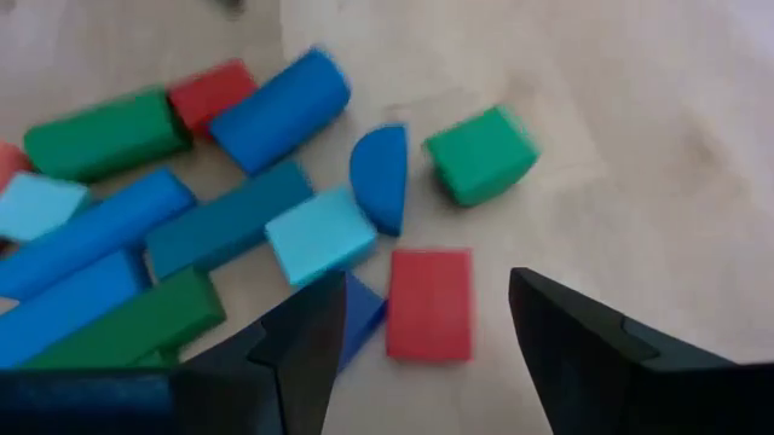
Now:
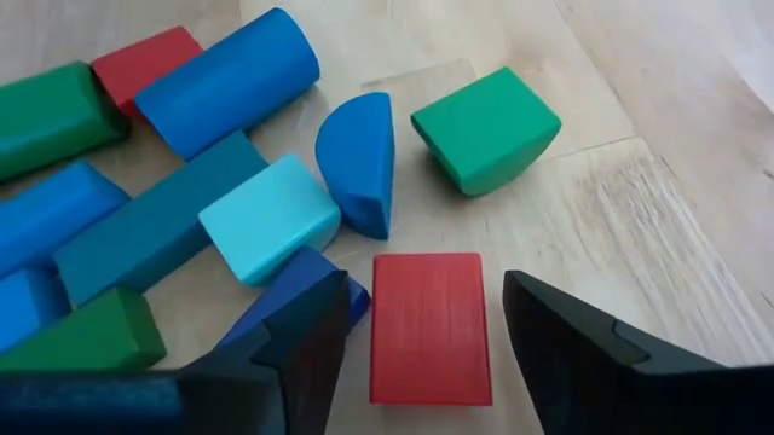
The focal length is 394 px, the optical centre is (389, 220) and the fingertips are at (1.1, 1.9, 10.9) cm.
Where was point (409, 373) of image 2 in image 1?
[415, 337]
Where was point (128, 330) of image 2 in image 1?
[201, 299]
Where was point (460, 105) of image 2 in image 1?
[460, 138]
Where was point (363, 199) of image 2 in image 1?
[384, 210]
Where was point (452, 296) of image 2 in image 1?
[449, 282]
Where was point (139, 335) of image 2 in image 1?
[208, 303]
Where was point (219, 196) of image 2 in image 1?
[279, 211]
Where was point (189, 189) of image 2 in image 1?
[254, 200]
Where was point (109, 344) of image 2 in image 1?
[183, 310]
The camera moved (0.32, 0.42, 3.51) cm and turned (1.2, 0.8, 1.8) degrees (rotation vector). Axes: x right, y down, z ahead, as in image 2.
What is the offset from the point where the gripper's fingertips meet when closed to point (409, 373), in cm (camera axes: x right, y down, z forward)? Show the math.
Same point in image 1: (415, 337)
Lens distortion: small
Without the rotation = (415, 337) rotated by (-1.2, -0.8, -1.8) degrees = (413, 345)
Disparity in y = 345 - 373 = -28 px
Pixels from centre = 345 - 220 = 125 px
Depth = (focal length * move down - pixels from centre * move ahead) / disparity = (394 * 0.42 - 125 * 3.51) / (-28) = (165.48 - 438.75) / (-28) = -273.27 / (-28) = 9.8 cm
Right of the camera = (x - centre x) * depth / focal length = (409 - 389) * 9.8 / 394 = 0.5 cm
Down from the camera = (y - centre y) * depth / focal length = (373 - 220) * 9.8 / 394 = 3.8 cm
From the fingertips = (right, down, depth) - fingertips = (0.5, 3.8, 9.8) - (1.1, 1.9, 10.9) = (-0.6, 1.9, -1.1) cm
Between the fingers? maybe
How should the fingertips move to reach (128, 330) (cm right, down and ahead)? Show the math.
Same point in image 1: (201, 299)
Lens distortion: small
Without the rotation = (201, 299) rotated by (-1.2, -0.8, -1.8) degrees = (196, 314)
Disparity in x = 196 - 128 = 68 px
Pixels from centre = 196 - 389 = -193 px
Depth = (focal length * move right - pixels from centre * move ahead) / disparity = (394 * 0.32 - (-193) * 3.51) / 68 = (126.08 - (-677.43)) / 68 = 803.51 / 68 = 11.8 cm
Right of the camera = (x - centre x) * depth / focal length = (128 - 389) * 11.8 / 394 = -7.8 cm
Down from the camera = (y - centre y) * depth / focal length = (330 - 220) * 11.8 / 394 = 3.3 cm
From the fingertips = (right, down, depth) - fingertips = (-7.8, 3.3, 11.8) - (1.1, 1.9, 10.9) = (-8.9, 1.4, 0.9) cm
Between the fingers? no
